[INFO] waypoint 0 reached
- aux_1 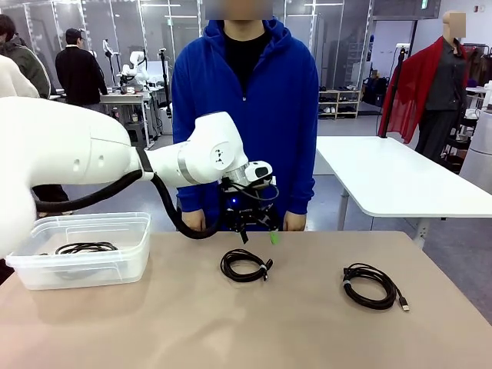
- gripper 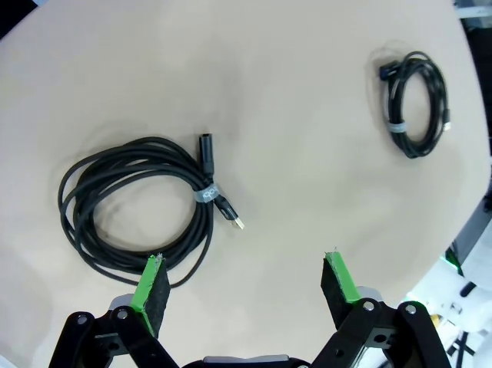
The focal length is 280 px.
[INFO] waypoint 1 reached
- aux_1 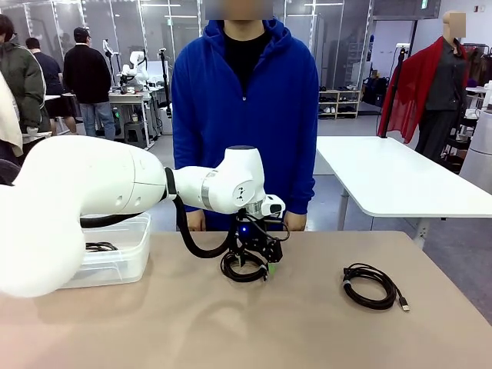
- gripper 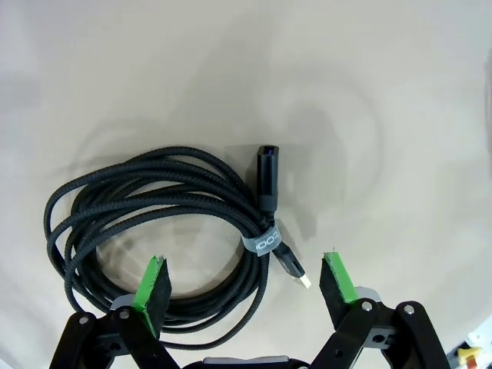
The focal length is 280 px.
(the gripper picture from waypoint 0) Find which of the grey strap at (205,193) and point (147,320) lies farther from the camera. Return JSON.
{"value": "grey strap at (205,193)"}
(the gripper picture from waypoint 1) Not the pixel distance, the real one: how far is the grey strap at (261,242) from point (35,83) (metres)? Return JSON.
{"value_m": 0.150}
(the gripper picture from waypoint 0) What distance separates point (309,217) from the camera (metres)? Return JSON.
{"value_m": 0.286}
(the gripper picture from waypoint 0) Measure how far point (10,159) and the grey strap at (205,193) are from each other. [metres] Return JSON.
{"value_m": 0.174}
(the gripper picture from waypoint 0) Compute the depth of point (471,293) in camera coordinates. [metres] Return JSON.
{"value_m": 0.461}
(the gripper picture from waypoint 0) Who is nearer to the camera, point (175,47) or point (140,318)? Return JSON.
{"value": "point (140,318)"}
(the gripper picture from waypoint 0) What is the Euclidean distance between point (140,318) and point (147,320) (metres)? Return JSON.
{"value_m": 0.010}
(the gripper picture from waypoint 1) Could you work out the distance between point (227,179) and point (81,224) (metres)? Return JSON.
{"value_m": 0.084}
